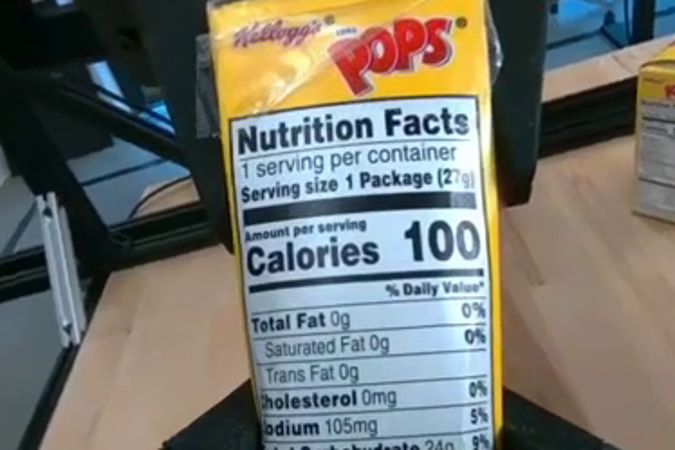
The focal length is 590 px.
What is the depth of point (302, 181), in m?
0.082
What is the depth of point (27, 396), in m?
0.556
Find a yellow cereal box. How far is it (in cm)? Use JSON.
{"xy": [358, 279], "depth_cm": 8.1}
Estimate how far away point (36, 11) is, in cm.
15.5
